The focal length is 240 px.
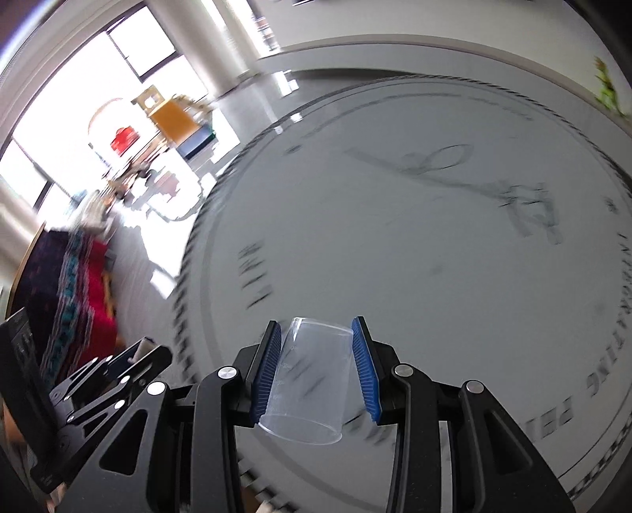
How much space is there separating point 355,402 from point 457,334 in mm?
102

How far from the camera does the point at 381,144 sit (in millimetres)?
318

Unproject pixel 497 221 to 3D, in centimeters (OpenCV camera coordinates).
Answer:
(19.4, -4.8, 20.6)

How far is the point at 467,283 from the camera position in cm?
19.1

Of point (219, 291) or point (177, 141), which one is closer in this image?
point (219, 291)

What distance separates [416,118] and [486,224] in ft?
0.784

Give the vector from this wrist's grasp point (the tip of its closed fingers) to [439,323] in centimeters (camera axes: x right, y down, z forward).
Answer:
(10.3, 1.2, 5.5)

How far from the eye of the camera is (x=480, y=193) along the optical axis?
0.751ft

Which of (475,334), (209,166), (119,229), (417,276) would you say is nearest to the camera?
(475,334)

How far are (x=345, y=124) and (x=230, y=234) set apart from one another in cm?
27.1

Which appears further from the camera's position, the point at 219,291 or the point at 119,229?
the point at 119,229

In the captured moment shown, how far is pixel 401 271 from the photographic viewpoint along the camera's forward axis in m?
0.219

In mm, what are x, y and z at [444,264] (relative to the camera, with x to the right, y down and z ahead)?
(121, -2, 207)

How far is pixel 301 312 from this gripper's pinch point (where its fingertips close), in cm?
10.4

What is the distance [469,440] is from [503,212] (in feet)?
0.846

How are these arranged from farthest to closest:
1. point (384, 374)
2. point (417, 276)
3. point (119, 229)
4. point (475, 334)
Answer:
point (119, 229) → point (417, 276) → point (475, 334) → point (384, 374)

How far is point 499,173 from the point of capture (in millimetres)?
232

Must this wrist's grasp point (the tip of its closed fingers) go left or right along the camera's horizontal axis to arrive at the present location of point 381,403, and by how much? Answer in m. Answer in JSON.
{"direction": "right", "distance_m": 0.019}

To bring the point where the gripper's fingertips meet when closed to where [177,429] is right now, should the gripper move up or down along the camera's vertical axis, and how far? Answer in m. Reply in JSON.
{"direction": "down", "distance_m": 0.019}

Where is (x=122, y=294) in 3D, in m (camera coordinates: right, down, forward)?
(-1.161, 0.170, 1.104)

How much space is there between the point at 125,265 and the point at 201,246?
1.430 m

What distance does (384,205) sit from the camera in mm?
262

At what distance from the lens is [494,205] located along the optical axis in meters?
0.216

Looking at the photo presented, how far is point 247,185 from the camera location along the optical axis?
0.364 m

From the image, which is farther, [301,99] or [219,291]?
[301,99]

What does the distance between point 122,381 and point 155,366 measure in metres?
0.032

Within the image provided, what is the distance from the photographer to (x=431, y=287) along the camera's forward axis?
7.93 inches
